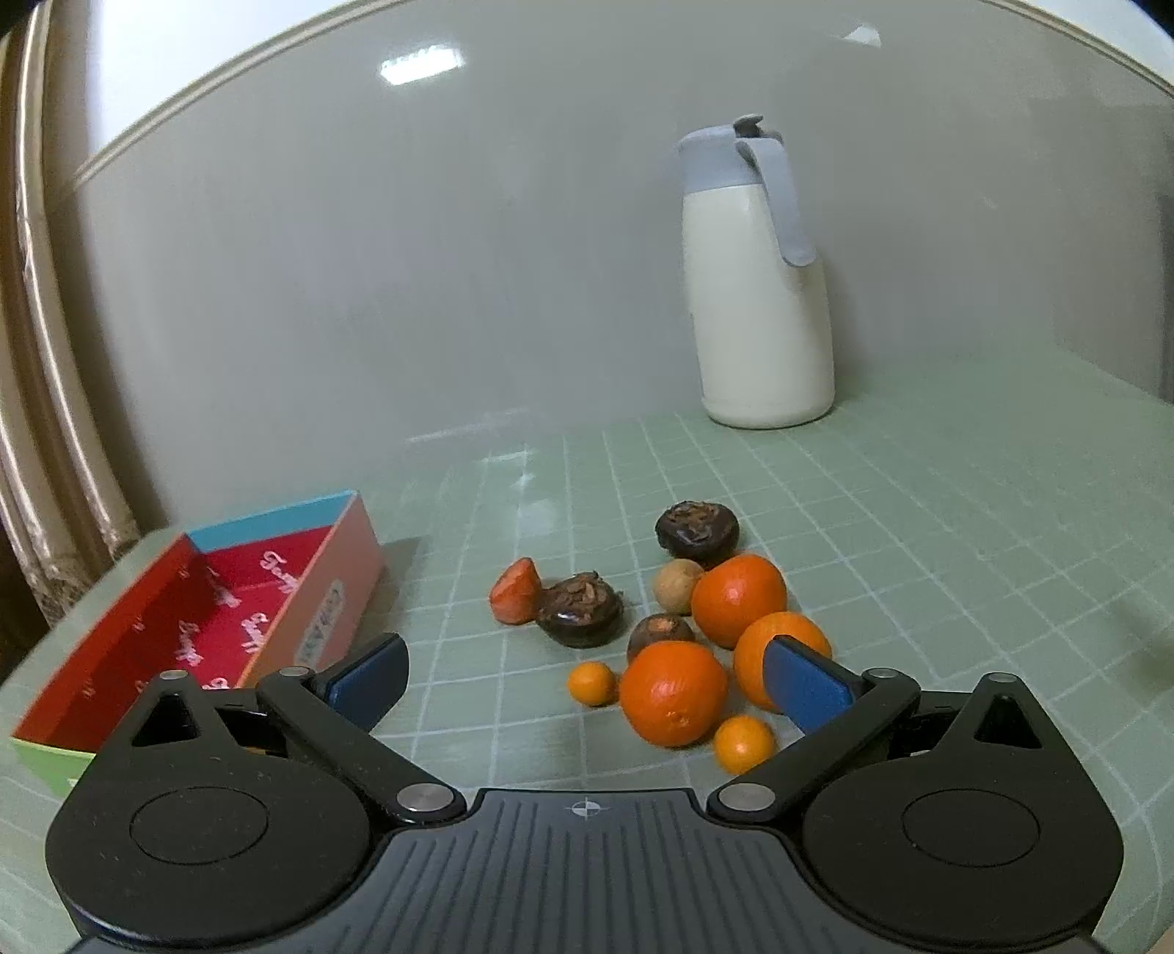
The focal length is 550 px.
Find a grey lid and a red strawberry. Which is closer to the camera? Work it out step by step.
Grey lid: pixel (713, 163), depth: about 37.9 cm
Red strawberry: pixel (516, 589), depth: about 28.3 cm
Compare the depths: 28.3 < 37.9
Answer: red strawberry
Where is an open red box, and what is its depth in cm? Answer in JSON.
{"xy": [213, 624], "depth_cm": 33.3}
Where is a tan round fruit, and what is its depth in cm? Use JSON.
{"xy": [677, 585], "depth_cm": 25.7}
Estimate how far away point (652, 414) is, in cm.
56.2
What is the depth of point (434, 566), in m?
0.36
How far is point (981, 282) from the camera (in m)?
0.52
